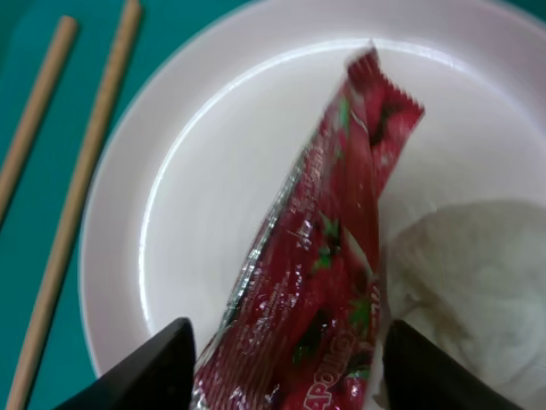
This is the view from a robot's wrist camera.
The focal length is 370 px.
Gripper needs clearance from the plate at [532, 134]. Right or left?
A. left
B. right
A

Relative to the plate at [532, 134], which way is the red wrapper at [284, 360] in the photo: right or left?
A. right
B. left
B

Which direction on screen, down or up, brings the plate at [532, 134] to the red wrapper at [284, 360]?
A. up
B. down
B

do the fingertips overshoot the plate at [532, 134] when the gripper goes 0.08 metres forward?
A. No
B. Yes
B

